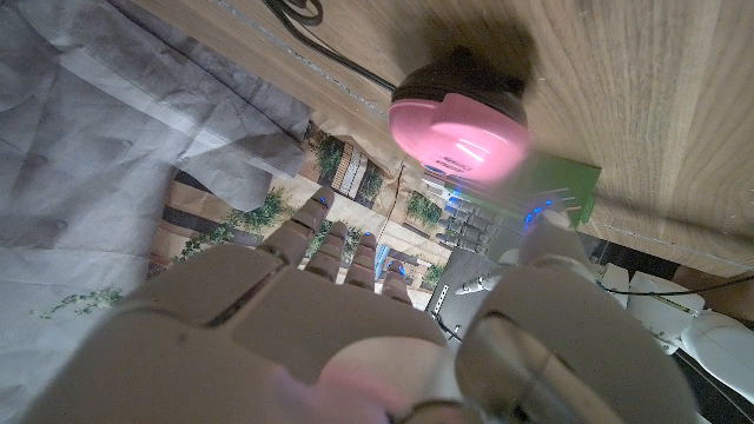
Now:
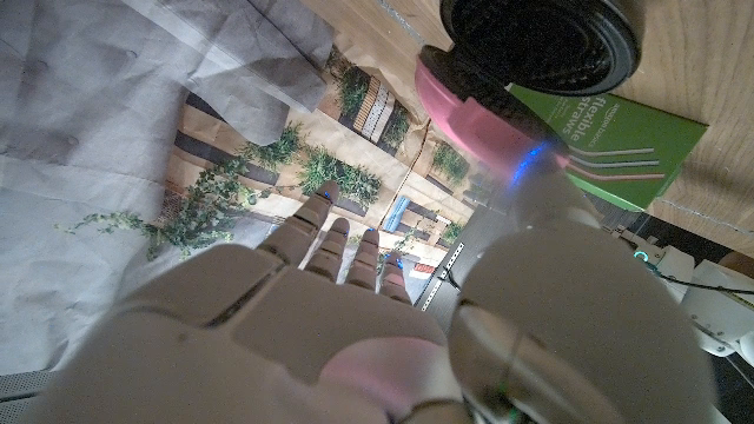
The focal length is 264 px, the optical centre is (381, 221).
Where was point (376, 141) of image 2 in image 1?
[353, 197]
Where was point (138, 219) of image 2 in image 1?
[119, 296]
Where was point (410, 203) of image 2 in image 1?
[391, 250]
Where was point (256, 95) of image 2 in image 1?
[241, 168]
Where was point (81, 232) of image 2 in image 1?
[57, 316]
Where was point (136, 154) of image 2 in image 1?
[122, 231]
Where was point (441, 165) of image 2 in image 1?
[415, 212]
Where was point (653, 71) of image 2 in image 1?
[550, 135]
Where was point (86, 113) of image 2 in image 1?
[78, 198]
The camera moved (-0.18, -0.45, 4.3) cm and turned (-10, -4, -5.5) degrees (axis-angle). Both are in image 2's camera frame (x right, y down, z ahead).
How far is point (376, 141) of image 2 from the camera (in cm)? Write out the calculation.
Match in image 1: (353, 197)
Lens distortion: small
Without the rotation = (353, 197) rotated by (10, 4, 5.5) degrees = (376, 148)
Disparity in y = 148 - 141 = 7 px, too small to triangulate
Estimated depth ≈ 70.2 cm
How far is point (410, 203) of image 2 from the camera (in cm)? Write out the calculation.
Match in image 1: (391, 250)
Lens distortion: small
Without the rotation = (391, 250) rotated by (10, 4, 5.5) degrees = (409, 206)
Disparity in y = 206 - 203 = 3 px, too small to triangulate
Estimated depth ≈ 88.3 cm
